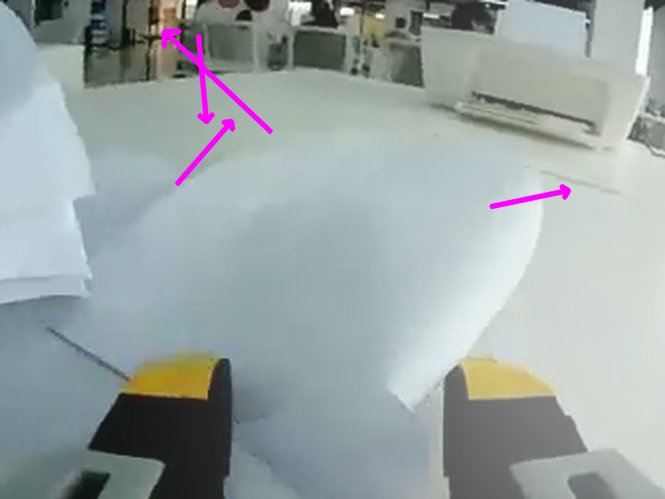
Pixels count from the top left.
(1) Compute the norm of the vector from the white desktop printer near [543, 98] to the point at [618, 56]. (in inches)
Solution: 203.9 inches
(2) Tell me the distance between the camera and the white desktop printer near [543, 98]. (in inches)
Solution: 25.5 inches
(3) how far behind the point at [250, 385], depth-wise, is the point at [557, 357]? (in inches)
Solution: 1.0 inches
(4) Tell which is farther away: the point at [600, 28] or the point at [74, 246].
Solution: the point at [600, 28]
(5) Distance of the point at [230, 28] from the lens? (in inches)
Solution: 99.8 inches
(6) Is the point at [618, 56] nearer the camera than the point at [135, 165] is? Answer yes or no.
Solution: no
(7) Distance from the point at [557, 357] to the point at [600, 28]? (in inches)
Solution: 226.8 inches
